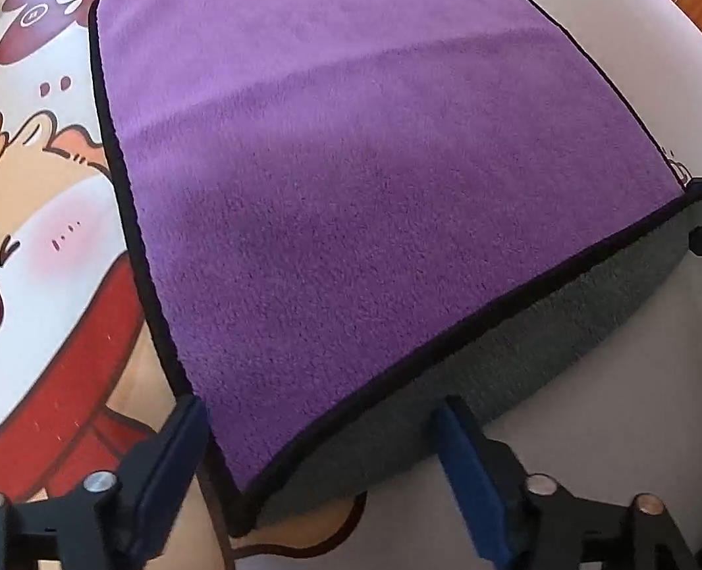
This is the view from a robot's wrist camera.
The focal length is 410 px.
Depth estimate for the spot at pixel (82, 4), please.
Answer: 18.4 centimeters.
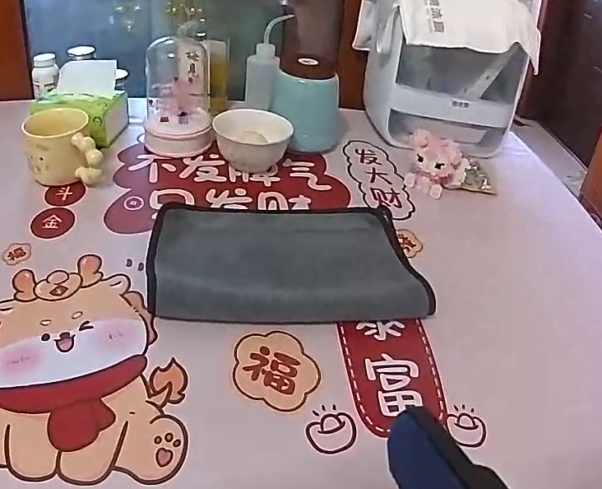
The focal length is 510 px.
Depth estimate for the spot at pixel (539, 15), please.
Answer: 292.4 centimeters.
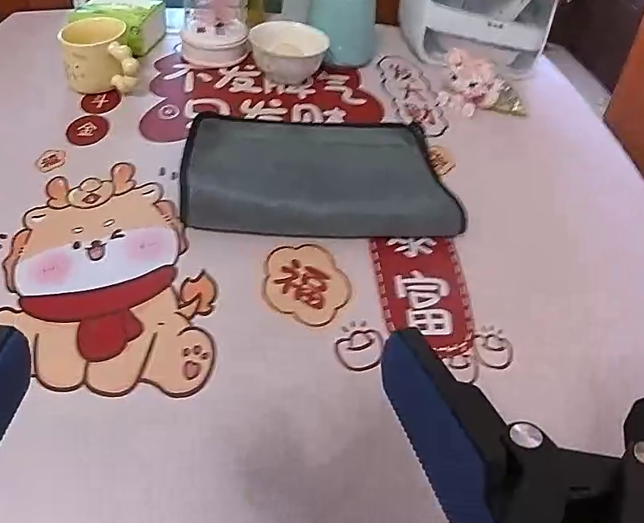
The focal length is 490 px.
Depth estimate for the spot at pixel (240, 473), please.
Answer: 32.7 centimeters.
